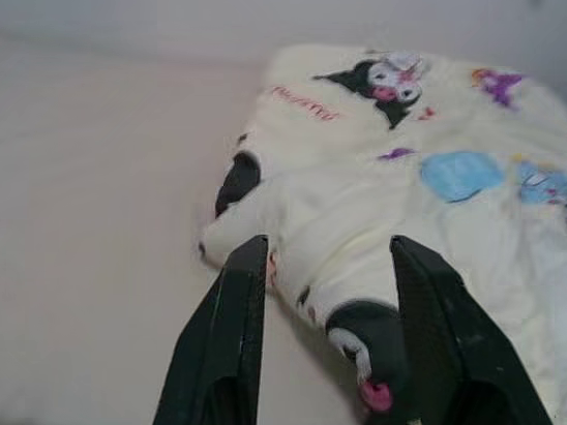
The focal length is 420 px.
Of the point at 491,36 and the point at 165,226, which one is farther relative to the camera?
the point at 491,36

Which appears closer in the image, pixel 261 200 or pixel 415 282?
pixel 415 282

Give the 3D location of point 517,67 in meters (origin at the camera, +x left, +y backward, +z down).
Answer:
(-0.550, -0.963, -0.340)

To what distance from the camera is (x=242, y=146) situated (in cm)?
64.9

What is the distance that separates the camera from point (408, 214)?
41.7 centimetres

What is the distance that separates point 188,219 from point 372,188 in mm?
271

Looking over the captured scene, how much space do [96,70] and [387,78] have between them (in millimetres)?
646

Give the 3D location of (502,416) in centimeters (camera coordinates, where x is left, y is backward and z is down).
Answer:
(-3.4, -6.5, 3.1)

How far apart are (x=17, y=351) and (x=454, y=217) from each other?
463mm

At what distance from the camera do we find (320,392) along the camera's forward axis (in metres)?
0.419

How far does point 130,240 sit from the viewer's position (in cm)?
55.6

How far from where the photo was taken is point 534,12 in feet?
2.924

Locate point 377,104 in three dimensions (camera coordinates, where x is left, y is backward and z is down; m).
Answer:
(-0.176, -0.785, -0.203)

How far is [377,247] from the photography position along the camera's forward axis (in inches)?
15.18

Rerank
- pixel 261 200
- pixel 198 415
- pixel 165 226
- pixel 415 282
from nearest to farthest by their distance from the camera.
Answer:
pixel 198 415 → pixel 415 282 → pixel 261 200 → pixel 165 226

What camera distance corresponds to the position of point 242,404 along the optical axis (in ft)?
0.237

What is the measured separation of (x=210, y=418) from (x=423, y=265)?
5.3 cm

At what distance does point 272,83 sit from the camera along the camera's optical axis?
2.647 feet

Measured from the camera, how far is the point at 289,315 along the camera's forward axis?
47.8 centimetres

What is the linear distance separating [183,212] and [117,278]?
137 mm

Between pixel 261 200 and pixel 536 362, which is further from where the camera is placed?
pixel 261 200

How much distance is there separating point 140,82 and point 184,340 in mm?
945

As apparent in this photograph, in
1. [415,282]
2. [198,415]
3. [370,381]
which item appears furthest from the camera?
[370,381]
